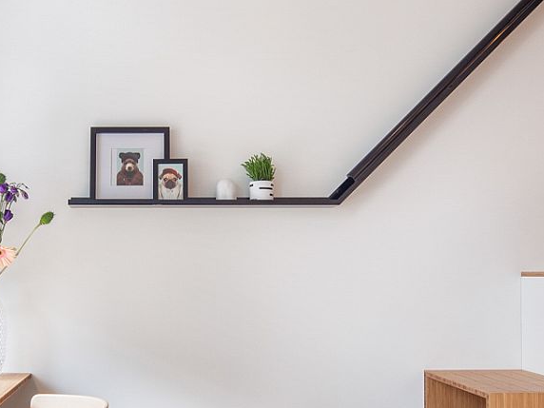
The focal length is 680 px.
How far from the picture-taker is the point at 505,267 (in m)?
2.69

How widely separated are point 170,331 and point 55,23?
123 cm

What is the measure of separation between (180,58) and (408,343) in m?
1.36

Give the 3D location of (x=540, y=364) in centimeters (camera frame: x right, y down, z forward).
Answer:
(93, 58, 256)

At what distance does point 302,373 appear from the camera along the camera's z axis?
8.33 feet

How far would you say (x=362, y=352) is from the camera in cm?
258

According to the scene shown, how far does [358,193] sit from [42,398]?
4.46ft

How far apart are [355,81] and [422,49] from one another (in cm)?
27

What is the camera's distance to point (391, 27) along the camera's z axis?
2731mm

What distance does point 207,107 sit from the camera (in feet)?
8.53

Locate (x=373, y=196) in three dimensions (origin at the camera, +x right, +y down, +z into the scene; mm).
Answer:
(356, -16, 2644)

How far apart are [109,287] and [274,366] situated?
68 cm

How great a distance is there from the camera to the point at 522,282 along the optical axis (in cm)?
269

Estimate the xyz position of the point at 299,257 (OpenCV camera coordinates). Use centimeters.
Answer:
(9, 20, 257)

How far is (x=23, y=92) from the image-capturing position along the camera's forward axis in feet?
8.20

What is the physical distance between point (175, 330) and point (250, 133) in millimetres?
785

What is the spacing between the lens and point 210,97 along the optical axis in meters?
2.60

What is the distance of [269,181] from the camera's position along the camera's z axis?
2498 millimetres
